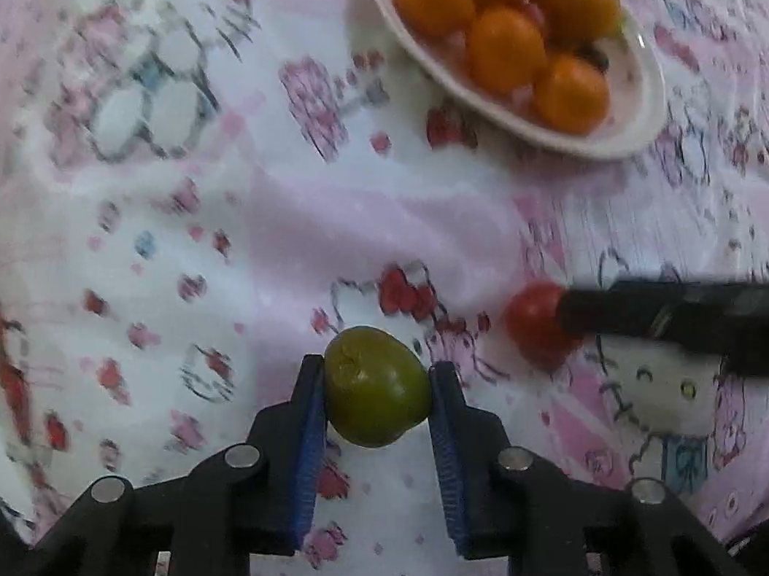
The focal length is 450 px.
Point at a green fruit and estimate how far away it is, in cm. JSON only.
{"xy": [375, 382], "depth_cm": 10.6}
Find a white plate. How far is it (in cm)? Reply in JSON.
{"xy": [635, 122], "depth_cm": 22.1}
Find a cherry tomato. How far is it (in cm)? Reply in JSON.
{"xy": [546, 345], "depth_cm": 16.9}
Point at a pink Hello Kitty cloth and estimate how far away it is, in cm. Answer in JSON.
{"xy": [205, 168], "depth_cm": 15.4}
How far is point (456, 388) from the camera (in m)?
0.104
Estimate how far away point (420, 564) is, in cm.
13.4
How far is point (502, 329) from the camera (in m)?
0.183
